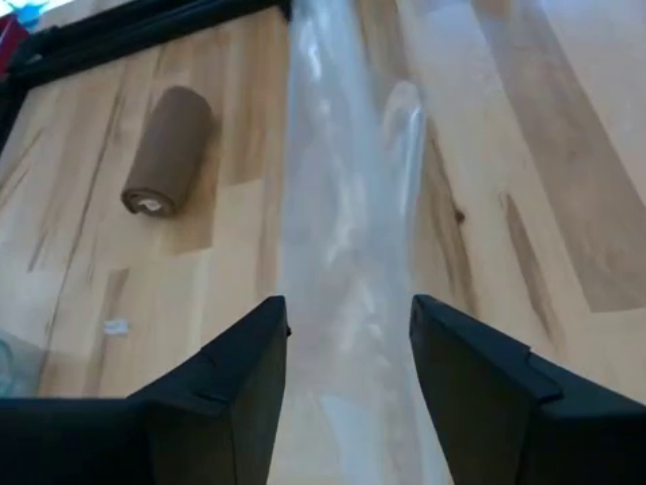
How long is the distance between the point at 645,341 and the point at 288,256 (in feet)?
0.644

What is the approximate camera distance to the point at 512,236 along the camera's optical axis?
25.6 centimetres

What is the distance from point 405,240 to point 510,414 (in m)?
0.213

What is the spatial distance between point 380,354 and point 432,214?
0.311ft

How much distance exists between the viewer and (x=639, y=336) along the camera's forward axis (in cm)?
21.4

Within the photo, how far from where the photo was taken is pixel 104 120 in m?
0.433

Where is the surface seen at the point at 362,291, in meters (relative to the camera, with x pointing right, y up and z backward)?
(0.023, -0.030, -0.263)

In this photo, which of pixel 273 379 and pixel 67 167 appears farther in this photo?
pixel 67 167

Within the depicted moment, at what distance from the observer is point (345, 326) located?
0.255m

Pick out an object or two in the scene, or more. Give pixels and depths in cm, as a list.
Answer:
- bag (346, 202): 29.8 cm
- small brown roll (164, 167): 32.0 cm

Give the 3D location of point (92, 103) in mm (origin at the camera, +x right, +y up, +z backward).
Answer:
(-249, 150, -455)

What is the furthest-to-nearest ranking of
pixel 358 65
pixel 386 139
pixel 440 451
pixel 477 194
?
pixel 358 65 → pixel 386 139 → pixel 477 194 → pixel 440 451

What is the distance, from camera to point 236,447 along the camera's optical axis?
61mm

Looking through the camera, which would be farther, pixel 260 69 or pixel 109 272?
pixel 260 69

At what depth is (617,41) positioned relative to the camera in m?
0.307

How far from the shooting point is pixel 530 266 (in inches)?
9.64

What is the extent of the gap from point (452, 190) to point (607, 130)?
0.325 ft

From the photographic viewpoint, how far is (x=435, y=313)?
0.093 m
